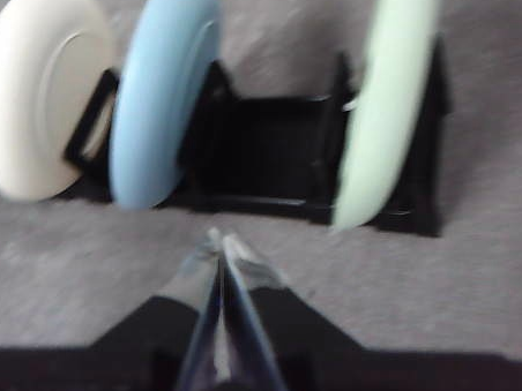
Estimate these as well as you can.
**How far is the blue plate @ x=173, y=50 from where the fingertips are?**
209 millimeters from the fingertips.

